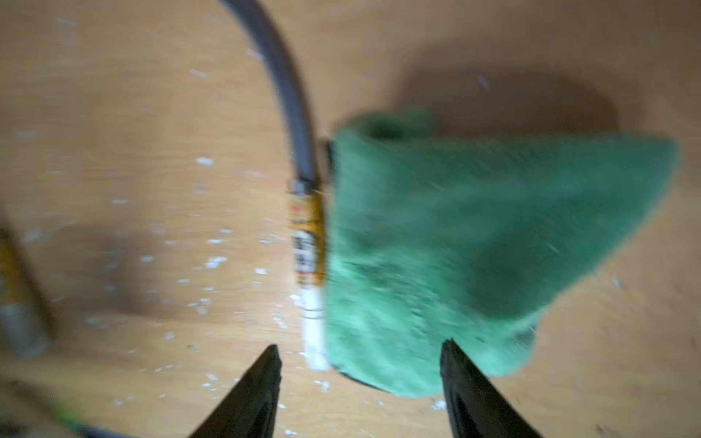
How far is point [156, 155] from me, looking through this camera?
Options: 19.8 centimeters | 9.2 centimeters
19.8 centimeters
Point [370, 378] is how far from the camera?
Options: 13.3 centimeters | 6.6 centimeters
13.3 centimeters
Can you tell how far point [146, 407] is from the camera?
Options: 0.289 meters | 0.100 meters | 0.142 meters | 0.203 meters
0.289 meters
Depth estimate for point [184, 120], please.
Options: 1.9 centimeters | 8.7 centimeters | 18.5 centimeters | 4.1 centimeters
18.5 centimeters
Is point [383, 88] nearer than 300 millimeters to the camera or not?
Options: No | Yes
Yes
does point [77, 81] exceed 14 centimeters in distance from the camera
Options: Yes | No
Yes
